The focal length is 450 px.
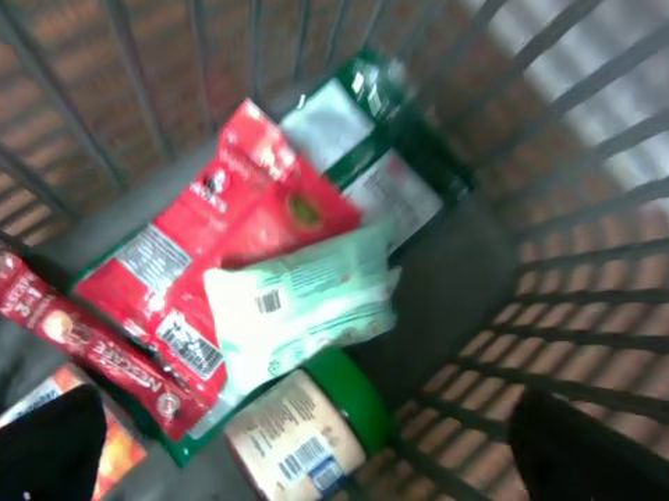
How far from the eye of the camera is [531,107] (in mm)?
281

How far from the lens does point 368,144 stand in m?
0.340

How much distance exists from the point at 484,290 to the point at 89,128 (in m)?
0.284

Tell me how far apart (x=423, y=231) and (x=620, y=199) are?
0.125 metres

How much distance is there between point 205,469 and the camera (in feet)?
0.935

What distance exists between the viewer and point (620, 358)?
9.00 inches

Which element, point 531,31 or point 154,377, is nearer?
point 531,31

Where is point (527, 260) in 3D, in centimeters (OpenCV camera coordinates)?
(14.4, 0.8, 34.8)

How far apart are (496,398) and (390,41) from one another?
0.796 feet

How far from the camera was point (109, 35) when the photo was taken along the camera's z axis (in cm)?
16.5

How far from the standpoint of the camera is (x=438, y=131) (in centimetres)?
34.6

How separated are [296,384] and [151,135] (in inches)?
6.45

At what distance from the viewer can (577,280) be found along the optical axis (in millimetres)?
301

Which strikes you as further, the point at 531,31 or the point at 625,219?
the point at 625,219

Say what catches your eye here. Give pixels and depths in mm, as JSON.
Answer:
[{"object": "packet", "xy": [301, 301], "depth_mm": 273}]

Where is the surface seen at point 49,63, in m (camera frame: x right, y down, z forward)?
(-0.102, -0.067, 0.155)

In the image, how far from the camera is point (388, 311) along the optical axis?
0.314m

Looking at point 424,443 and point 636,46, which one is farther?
point 424,443
